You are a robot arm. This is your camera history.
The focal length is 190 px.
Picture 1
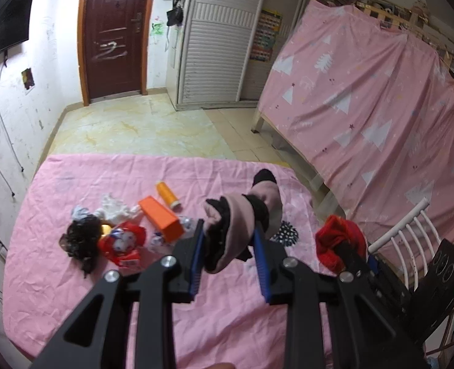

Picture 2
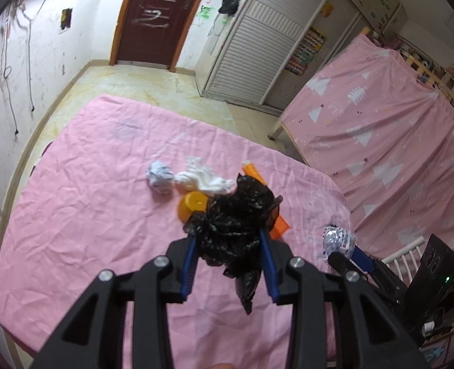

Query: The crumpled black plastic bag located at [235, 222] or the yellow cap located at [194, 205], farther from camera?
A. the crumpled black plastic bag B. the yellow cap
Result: B.
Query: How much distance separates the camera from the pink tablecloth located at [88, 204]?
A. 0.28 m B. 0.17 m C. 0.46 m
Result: B.
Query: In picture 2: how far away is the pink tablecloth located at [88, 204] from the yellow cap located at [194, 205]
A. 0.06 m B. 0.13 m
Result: B.
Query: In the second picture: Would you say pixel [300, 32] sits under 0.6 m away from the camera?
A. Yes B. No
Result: B.
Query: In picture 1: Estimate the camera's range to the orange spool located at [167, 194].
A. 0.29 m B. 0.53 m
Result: A.
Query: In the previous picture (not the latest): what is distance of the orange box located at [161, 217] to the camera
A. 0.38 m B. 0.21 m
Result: B.
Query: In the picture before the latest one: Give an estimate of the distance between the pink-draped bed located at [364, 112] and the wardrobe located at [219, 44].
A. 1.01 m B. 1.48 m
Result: B.
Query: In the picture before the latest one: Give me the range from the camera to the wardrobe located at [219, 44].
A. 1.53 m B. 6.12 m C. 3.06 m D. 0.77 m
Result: A.
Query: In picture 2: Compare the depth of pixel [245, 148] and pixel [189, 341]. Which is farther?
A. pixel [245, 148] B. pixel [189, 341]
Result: A.
